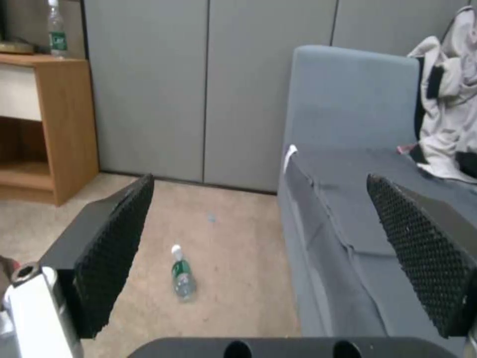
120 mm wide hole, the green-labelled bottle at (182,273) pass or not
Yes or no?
yes
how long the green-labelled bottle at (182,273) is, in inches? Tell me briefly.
The overall length of the green-labelled bottle at (182,273) works out to 7.0 in.
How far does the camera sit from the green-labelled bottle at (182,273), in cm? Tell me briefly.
Looking through the camera, the green-labelled bottle at (182,273) is about 74.2 cm away.
